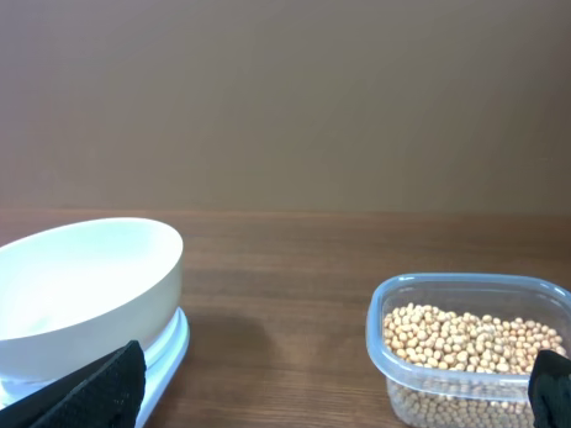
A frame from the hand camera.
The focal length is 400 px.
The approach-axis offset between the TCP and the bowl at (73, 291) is 23.0 centimetres.
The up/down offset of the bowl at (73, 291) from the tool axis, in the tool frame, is 13.8 centimetres down.
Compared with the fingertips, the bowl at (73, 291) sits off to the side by 24.5 centimetres to the left.
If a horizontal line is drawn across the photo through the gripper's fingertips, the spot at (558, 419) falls below it.
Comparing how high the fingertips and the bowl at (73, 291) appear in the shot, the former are lower.
